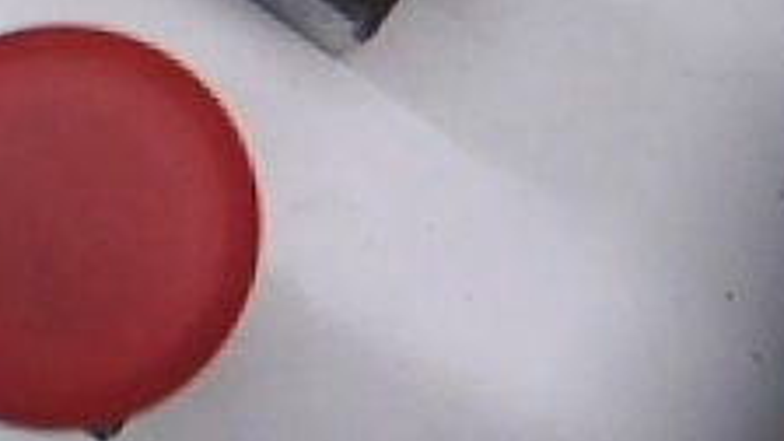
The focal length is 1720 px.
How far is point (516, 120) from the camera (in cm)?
24.8
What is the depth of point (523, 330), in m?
0.243
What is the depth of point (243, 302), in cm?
16.6
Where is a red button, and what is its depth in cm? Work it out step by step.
Position in the image: (61, 204)
Opposite edges: (59, 29), (59, 428)
Span in pixels = 428 − 29 = 399 px
Real span ≈ 3.8 cm
Depth = focal length × real span ÷ span in pixels = 1720 × 3.8 ÷ 399 = 16.4 cm
